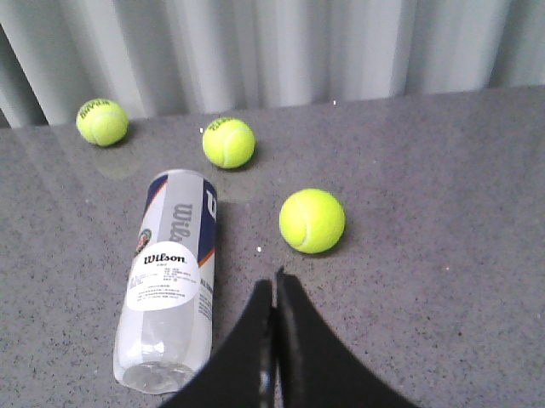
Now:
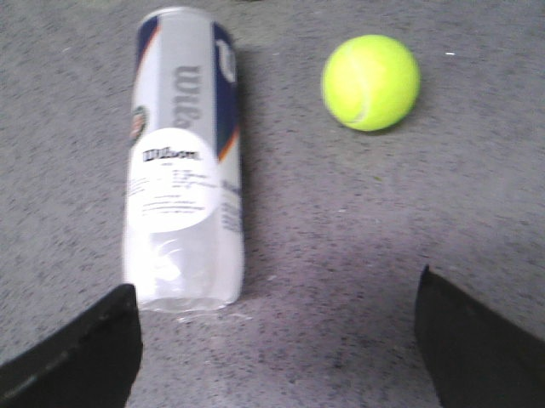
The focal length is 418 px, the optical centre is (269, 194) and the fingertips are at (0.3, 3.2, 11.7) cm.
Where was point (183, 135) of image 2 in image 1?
[176, 245]
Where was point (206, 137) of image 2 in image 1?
[192, 248]
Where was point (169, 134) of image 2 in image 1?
[165, 245]
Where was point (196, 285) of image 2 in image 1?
[174, 350]
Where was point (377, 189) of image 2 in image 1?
[320, 295]
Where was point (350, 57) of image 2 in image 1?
[297, 201]
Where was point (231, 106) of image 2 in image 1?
[212, 232]
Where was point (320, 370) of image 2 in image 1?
out of view
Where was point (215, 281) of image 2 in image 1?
[188, 349]
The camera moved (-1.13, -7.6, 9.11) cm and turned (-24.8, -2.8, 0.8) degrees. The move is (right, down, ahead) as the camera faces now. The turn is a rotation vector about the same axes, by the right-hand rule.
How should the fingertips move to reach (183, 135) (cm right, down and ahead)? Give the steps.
Match in image 1: (176, 245)
Lens distortion: small
Without the rotation = (176, 245) rotated by (24.8, 2.8, -0.8) degrees = (194, 61)
Parallax in y = 61 - 135 = -74 px
Pixels from centre = 61 - 194 = -133 px
Depth = (focal length * move down - pixels from centre * move ahead) / parallax = (418 * (-7.6) - (-133) * 9.11) / (-74) = (-3176.8 - (-1211.63)) / (-74) = -1965.17 / (-74) = 26.6 cm
Right of the camera = (x - centre x) * depth / focal length = (183 - 269) * 26.6 / 418 = -5.5 cm
Down from the camera = (y - centre y) * depth / focal length = (135 - 194) * 26.6 / 418 = -3.8 cm
From the fingertips = (right, down, depth) - fingertips = (-5.5, -3.8, 26.6) - (0.3, 3.2, 11.7) = (-5.8, -7.0, 14.9) cm
Is that point where the fingertips would close? no
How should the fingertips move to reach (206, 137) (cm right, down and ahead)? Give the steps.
Match in image 1: (192, 248)
Lens distortion: small
Without the rotation = (192, 248) rotated by (24.8, 2.8, -0.8) degrees = (210, 64)
Parallax in y = 64 - 137 = -73 px
Pixels from centre = 64 - 194 = -130 px
Depth = (focal length * move down - pixels from centre * move ahead) / parallax = (418 * (-7.6) - (-130) * 9.11) / (-73) = (-3176.8 - (-1184.3)) / (-73) = -1992.5 / (-73) = 27.3 cm
Right of the camera = (x - centre x) * depth / focal length = (206 - 269) * 27.3 / 418 = -4.1 cm
Down from the camera = (y - centre y) * depth / focal length = (137 - 194) * 27.3 / 418 = -3.7 cm
From the fingertips = (right, down, depth) - fingertips = (-4.1, -3.7, 27.3) - (0.3, 3.2, 11.7) = (-4.4, -6.9, 15.6) cm
Is that point where the fingertips would close? no
